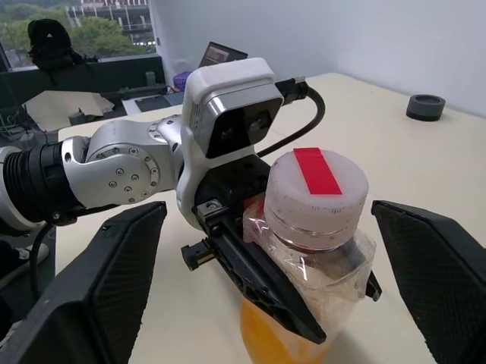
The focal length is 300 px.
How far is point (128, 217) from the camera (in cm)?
8.1
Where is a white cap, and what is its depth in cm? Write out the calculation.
Position in the image: (298, 209)
Endpoints: (267, 187), (362, 210)
Size in pixels = √((362 − 267)² + (210 − 187)²) = 98 px
Actual size ≈ 3.3 cm
Distance from the camera = focal length × actual size ÷ size in pixels = 300 × 3.3 ÷ 98 = 10.1 cm
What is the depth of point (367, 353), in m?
0.22
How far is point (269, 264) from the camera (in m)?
0.12
